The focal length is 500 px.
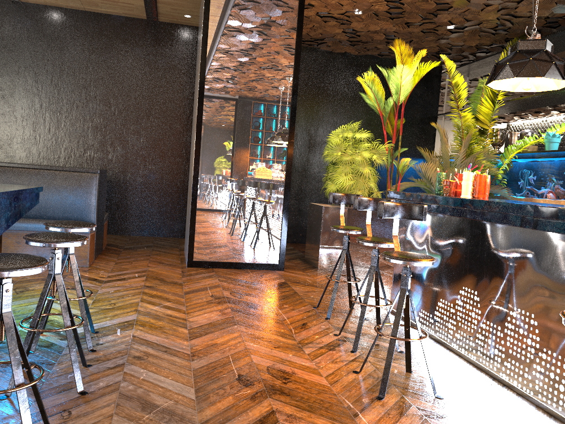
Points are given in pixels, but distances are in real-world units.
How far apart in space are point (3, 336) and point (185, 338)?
173cm

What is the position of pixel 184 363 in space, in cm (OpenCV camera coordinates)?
(-62, 95, 315)

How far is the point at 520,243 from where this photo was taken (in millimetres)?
3142

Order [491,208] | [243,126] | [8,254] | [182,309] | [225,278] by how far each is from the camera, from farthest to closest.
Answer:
[243,126], [225,278], [182,309], [491,208], [8,254]

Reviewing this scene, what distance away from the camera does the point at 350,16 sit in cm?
733

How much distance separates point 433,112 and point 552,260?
746 cm

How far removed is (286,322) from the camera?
4231mm

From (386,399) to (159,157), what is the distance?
22.4 ft

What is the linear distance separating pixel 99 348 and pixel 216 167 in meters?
3.35

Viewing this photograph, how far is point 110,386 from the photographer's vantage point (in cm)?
274

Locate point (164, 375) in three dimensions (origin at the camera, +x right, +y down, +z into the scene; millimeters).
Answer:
(-696, 960, 2948)

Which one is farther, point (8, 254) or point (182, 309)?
point (182, 309)

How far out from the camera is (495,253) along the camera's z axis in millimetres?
3373

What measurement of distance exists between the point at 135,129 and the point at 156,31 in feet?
5.64

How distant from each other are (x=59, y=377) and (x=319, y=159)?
23.5 ft

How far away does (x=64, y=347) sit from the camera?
10.7ft

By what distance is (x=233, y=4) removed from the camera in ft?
20.2

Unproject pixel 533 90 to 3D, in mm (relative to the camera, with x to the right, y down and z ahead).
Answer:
(2067, -1002, 4113)

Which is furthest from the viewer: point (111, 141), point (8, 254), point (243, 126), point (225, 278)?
point (111, 141)

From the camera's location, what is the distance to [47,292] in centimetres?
276

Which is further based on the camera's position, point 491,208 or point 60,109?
point 60,109

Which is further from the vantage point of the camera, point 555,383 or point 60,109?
point 60,109

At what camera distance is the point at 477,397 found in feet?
9.75
